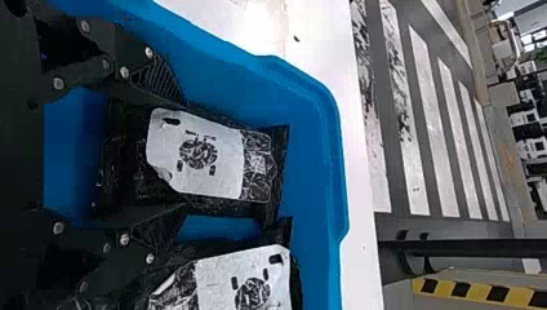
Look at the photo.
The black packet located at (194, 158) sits 0.18 m from the camera.
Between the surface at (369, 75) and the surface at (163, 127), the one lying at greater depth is the surface at (369, 75).
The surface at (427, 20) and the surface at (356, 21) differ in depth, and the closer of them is the surface at (356, 21).
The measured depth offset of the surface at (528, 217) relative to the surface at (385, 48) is 2.86 m.
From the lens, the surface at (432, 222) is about 2.47 m away.
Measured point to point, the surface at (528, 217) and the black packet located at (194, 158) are 7.38 m apart.
